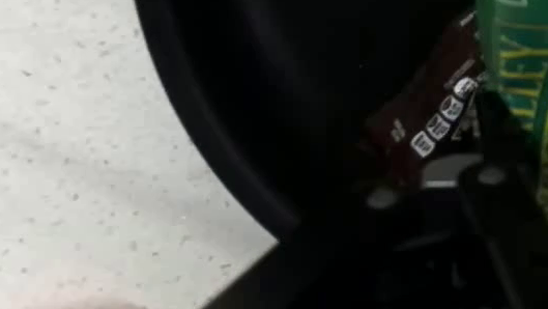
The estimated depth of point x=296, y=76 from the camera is 11 inches.
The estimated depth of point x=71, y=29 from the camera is 11 inches.
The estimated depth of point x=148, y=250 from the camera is 13 inches.
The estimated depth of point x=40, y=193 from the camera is 13 inches.
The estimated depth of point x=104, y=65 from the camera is 12 inches.
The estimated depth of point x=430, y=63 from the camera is 10 inches.
